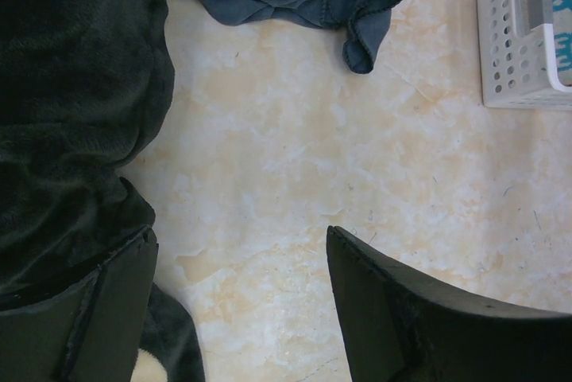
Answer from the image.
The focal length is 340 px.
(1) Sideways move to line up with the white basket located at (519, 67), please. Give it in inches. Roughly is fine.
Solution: Right 11 inches.
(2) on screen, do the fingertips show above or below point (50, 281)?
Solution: Above.
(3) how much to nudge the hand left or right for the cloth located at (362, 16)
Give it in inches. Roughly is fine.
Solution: Right 5 inches.
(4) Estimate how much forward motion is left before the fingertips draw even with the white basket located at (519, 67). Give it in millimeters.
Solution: Approximately 242 millimeters.
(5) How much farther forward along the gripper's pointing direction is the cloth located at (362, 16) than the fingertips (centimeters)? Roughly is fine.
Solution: Approximately 25 centimeters.
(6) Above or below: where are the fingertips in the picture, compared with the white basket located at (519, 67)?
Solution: Below.
